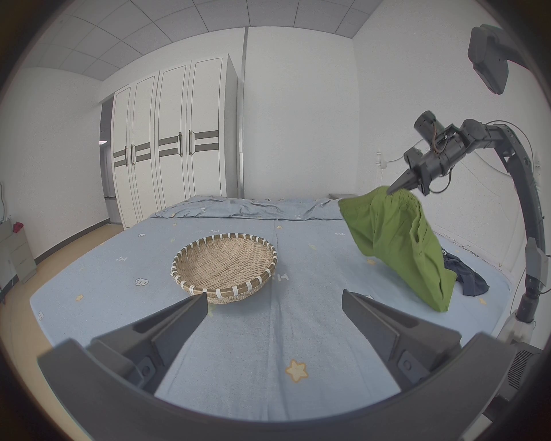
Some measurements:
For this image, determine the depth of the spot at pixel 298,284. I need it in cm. 37.6 centimeters
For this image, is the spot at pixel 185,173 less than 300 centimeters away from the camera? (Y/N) Y
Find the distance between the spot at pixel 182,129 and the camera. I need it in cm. 115.7 centimeters
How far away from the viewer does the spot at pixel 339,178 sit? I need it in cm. 186.6 centimeters
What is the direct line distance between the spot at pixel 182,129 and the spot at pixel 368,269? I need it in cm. 174.6 centimeters
